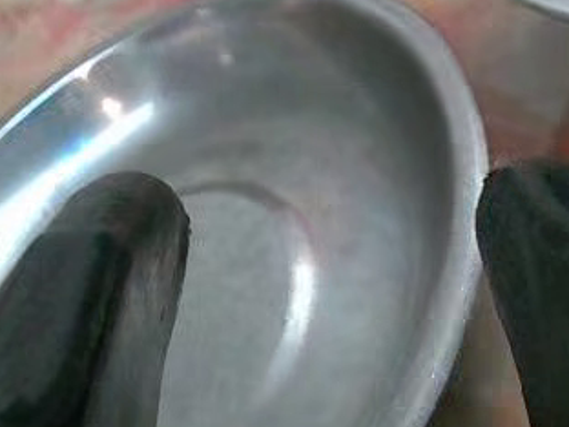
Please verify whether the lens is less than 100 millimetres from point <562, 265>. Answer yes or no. Yes.
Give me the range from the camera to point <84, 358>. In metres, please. Roughly 0.060 metres.
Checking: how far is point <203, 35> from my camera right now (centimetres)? Roughly 21.6 centimetres.
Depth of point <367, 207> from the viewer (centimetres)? Roughly 17.2 centimetres.
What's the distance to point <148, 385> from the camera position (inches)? Roughly 3.1 inches.
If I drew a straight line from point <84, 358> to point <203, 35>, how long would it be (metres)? Roughly 0.168 metres.
